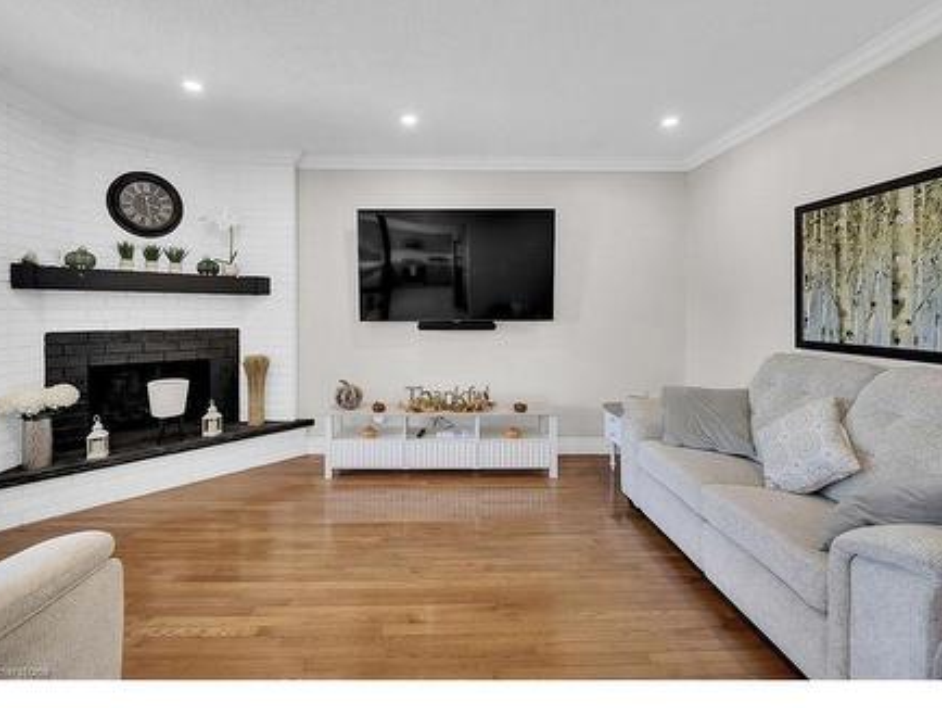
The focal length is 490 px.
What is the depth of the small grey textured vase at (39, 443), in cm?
283.8
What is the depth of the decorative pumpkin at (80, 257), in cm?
312.3
